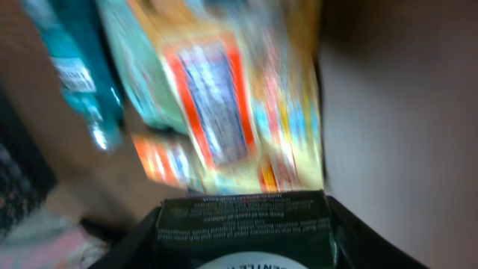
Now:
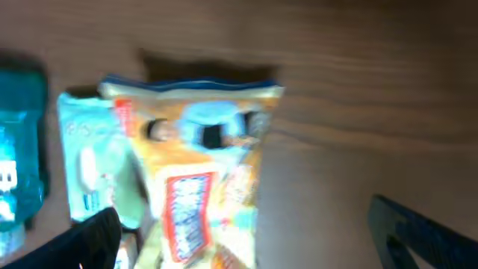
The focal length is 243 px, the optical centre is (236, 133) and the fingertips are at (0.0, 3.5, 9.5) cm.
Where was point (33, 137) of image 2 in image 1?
[95, 46]
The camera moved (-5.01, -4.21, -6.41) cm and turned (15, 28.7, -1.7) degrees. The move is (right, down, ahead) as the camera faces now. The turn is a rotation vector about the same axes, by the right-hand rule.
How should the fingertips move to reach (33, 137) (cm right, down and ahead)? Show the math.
In image 1: (95, 46)
Lens distortion: small
Corrected for the turn = (95, 46) rotated by (-15, -28.7, 1.7) degrees = (-131, 75)
Disparity in x = -131 - 33 = -164 px
Pixels from centre = -131 - 236 = -367 px
Depth = (focal length · move right - pixels from centre · move ahead) / disparity = (243 · (-5.01) - (-367) · (-6.41)) / (-164) = (-1217.43 - 2352.47) / (-164) = -3569.9 / (-164) = 21.8 cm
Right of the camera ≈ -18.4 cm
Down from the camera ≈ 0.4 cm
From the fingertips = (right, down, depth) - fingertips = (-18.4, 0.4, 21.8) - (0.0, 3.5, 9.5) = (-18.4, -3.1, 12.3) cm
Between the fingers? no
